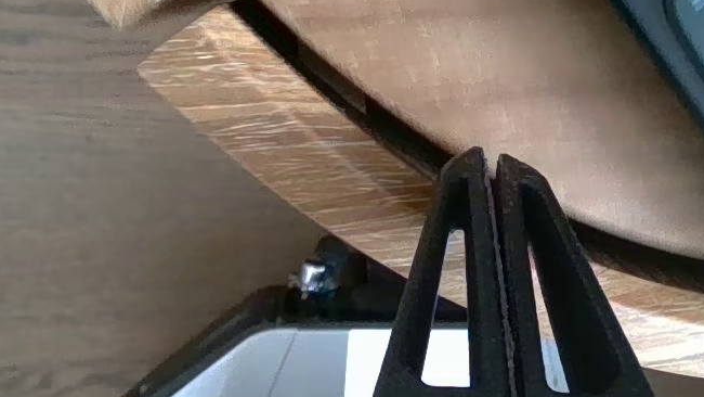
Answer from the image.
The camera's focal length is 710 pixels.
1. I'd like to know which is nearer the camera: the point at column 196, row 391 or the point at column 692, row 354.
point at column 692, row 354
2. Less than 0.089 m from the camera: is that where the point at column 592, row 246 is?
No
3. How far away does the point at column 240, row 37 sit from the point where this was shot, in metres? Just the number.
0.13
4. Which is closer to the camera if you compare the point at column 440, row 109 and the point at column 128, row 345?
point at column 440, row 109
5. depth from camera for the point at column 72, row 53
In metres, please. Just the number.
0.73
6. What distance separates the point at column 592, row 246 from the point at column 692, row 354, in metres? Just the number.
0.03
